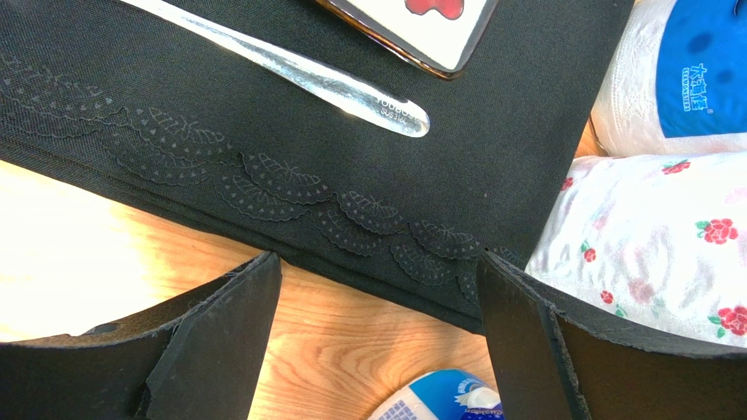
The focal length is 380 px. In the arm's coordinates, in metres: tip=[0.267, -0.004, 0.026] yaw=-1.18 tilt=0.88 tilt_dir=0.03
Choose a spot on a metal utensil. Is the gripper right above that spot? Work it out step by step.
Metal utensil: at (359, 98)
Where the gripper would land: (364, 256)
Error right in the image ≈ -0.003 m
Error up in the image ≈ 0.065 m
Image right, in the arm's axes = (cos(yaw), sin(yaw)) = (cos(-1.18), sin(-1.18)) = (0.381, -0.925)
Image up, in the arm's axes = (-sin(yaw), cos(yaw)) = (0.925, 0.381)
Move = error right * image right + error up * image up = -0.003 * (0.381, -0.925) + 0.065 * (0.925, 0.381) = (0.059, 0.028) m
Target = tip + move = (0.267, -0.004) + (0.059, 0.028) = (0.326, 0.024) m
Length of the move = sqrt(0.059^2 + 0.028^2) = 0.065 m
Lined up (within 0.02 m)? 0.065 >= 0.02, so no
